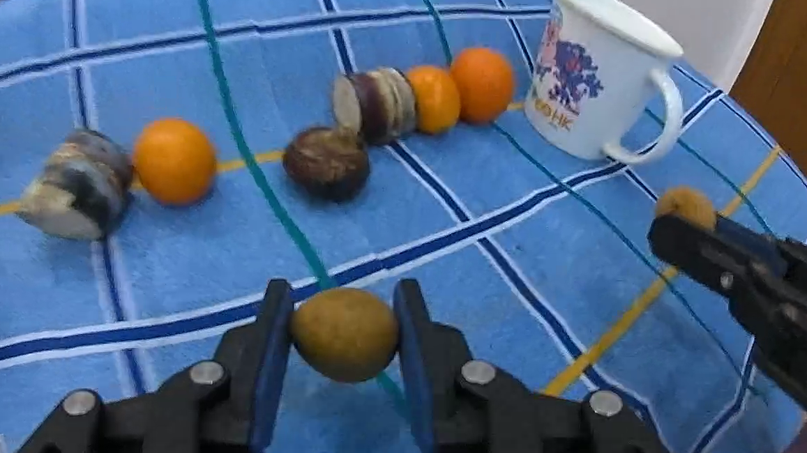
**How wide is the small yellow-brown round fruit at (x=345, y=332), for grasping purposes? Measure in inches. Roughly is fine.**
1 inch.

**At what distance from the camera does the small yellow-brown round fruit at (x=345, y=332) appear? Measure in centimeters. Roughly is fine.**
10 centimeters.

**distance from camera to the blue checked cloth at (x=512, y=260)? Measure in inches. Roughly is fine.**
7 inches.

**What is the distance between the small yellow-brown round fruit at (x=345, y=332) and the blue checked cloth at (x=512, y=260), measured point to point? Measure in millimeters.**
113 millimeters.

